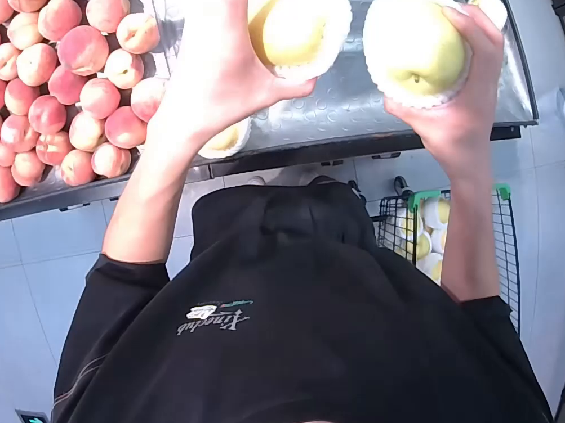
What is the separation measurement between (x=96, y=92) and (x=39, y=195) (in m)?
0.272

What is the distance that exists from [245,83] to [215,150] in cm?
32.8

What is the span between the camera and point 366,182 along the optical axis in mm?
1594

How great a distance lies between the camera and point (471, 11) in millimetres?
213

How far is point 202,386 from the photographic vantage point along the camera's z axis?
21.2 cm

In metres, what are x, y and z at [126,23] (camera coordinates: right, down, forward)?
(-0.236, -0.292, 0.439)

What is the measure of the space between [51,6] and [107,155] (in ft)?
0.942

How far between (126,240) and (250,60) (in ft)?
0.724

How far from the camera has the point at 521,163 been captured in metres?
1.795

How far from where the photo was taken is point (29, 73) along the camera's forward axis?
436 millimetres

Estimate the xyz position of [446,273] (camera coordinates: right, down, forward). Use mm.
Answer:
(217, 81, 415)

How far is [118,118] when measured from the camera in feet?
1.736

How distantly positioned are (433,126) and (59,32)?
55.9cm

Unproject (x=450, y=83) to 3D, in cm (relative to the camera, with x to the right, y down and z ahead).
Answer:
(13.2, -9.8, 23.4)

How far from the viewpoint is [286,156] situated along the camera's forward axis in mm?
724

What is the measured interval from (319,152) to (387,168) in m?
0.982

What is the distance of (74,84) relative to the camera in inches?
19.24

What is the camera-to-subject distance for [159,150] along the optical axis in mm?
268
